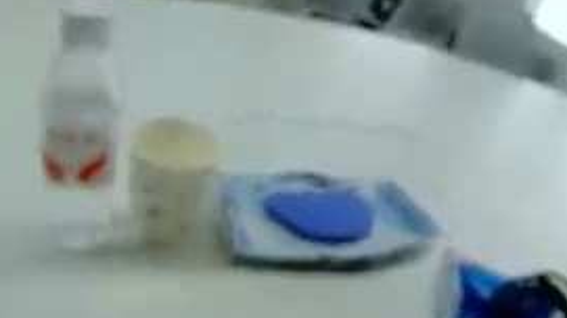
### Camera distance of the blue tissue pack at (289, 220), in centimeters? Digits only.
38.3

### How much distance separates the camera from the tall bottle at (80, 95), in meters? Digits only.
0.253

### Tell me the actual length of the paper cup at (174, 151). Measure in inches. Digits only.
3.9

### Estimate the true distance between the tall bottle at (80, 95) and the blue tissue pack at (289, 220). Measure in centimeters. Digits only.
20.8

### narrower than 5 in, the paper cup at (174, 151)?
yes

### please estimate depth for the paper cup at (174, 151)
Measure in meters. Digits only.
0.316

